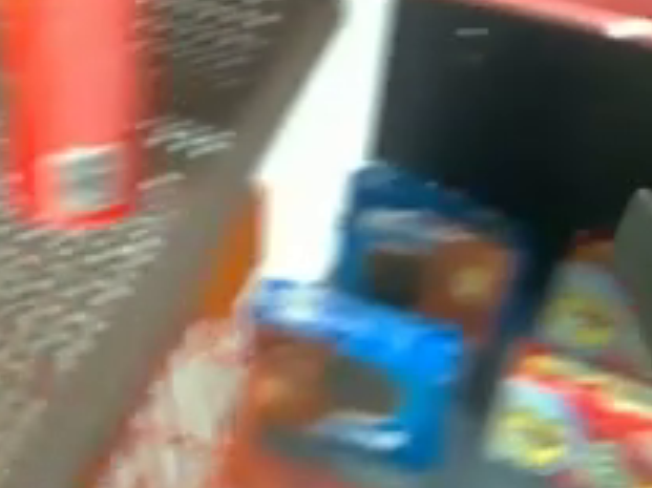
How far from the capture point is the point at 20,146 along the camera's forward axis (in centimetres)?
39.7

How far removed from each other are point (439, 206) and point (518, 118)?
81 mm

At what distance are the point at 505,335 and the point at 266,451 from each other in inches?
8.10

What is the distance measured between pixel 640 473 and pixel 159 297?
0.478 m

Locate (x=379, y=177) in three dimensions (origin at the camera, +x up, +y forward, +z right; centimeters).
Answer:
(4.9, 78.7, 3.6)

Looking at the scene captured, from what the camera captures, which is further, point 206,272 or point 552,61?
point 552,61

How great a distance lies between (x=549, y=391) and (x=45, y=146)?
15.92 inches

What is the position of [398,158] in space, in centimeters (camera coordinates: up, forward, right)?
(6.5, 81.6, 5.2)

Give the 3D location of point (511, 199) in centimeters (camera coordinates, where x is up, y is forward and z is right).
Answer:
(3.2, 80.3, 13.3)

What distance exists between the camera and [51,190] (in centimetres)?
40.7

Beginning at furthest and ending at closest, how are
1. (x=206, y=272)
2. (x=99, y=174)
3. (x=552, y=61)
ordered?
1. (x=552, y=61)
2. (x=99, y=174)
3. (x=206, y=272)

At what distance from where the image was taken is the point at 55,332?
38.7 centimetres

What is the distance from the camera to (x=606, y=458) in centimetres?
69.8

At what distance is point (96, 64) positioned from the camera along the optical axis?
0.372 metres

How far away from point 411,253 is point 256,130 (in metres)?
0.408

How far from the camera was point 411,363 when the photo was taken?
2.185 feet

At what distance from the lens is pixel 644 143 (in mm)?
747

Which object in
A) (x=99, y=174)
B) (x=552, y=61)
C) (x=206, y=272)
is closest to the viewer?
(x=206, y=272)

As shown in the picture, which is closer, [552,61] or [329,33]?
[329,33]

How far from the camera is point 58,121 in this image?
384 mm

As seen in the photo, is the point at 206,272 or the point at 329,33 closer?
the point at 206,272

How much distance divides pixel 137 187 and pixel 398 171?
1.280ft

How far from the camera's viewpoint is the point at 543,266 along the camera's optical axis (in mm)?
816
